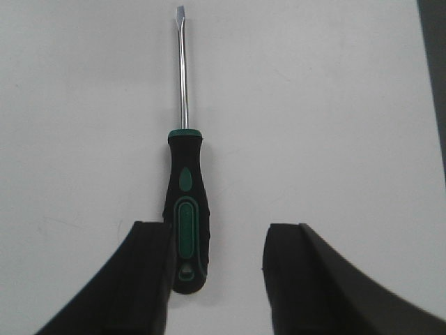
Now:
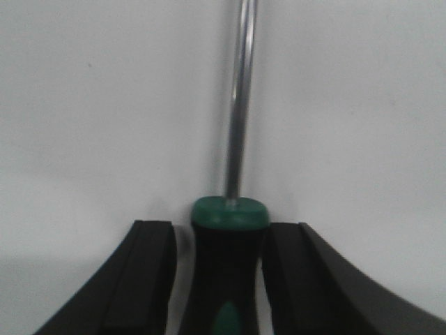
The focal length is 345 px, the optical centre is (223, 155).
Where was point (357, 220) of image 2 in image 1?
[256, 140]
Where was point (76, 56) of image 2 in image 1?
[116, 81]
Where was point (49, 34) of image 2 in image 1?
[103, 74]
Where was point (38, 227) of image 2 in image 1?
[101, 161]
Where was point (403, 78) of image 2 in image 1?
[263, 73]
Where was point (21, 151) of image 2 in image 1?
[92, 126]
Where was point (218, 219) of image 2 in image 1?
[185, 132]
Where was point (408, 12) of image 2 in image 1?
[259, 47]
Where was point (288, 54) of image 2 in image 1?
[210, 70]
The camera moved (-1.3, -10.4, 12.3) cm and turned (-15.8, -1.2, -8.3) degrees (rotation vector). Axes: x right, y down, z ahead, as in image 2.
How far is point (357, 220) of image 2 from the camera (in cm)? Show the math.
Same point in image 1: (256, 140)
Lens distortion: small
Without the rotation = (256, 140) rotated by (15.8, 1.2, 8.3) degrees = (274, 47)
Disparity in y = 47 − 220 = -173 px
Pixels from centre = 47 − 155 = -108 px
Depth = (focal length × move down − pixels from centre × move ahead) ÷ disparity = (345 × (-10.4) − (-108) × 12.3) ÷ (-173) = (-3588 − (-1328.4)) ÷ (-173) = -2259.6 ÷ (-173) = 13.1 cm
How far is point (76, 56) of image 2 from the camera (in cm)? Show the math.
Same point in image 1: (116, 81)
Lens distortion: small
Without the rotation = (116, 81) rotated by (15.8, 1.2, 8.3) degrees = (133, -43)
Disparity in y = -43 − 56 = -99 px
Pixels from centre = -43 − 155 = -198 px
Depth = (focal length × move down − pixels from centre × move ahead) ÷ disparity = (345 × (-10.4) − (-198) × 12.3) ÷ (-99) = (-3588 − (-2435.4)) ÷ (-99) = -1152.6 ÷ (-99) = 11.6 cm
